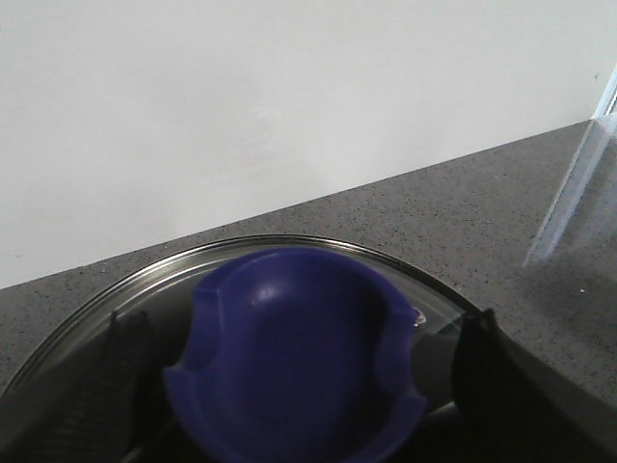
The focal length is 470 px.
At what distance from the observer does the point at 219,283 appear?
121mm

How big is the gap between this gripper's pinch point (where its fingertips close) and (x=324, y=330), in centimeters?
0.7

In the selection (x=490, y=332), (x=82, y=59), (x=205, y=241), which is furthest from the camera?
(x=205, y=241)

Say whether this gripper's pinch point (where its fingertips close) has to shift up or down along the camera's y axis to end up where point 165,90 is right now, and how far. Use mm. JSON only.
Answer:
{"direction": "up", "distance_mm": 118}

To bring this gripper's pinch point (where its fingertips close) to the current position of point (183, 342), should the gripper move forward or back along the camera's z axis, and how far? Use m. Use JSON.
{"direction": "forward", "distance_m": 0.038}

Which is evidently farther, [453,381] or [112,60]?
[112,60]

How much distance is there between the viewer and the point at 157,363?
0.106m

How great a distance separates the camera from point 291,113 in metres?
0.396

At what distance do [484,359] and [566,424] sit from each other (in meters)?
0.023

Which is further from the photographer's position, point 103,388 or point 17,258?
point 17,258

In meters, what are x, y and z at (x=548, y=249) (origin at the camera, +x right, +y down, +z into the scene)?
(0.214, 0.033, 0.429)

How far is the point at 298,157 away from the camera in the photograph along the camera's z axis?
1.402 ft

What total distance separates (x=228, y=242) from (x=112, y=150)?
18.3cm

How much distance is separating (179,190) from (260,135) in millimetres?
80

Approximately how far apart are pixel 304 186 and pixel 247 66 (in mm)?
136

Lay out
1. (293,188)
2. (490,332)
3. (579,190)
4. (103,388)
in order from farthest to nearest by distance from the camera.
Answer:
(579,190) → (293,188) → (490,332) → (103,388)

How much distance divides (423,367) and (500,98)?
43.2 centimetres

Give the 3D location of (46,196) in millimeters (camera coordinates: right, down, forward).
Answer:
(-184, -11, 336)

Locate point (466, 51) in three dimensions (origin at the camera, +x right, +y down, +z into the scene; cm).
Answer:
(14.7, -15.0, 44.8)

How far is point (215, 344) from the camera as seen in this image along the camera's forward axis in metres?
0.109

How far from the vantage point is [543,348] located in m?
0.344

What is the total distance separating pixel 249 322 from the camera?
0.119 meters

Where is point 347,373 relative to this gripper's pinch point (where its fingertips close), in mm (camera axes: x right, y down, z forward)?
(9, 5, -5)

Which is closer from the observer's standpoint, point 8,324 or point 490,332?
point 490,332

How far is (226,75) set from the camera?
349 millimetres

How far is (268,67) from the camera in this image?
36.2 cm

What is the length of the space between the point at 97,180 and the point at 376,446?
0.312 metres
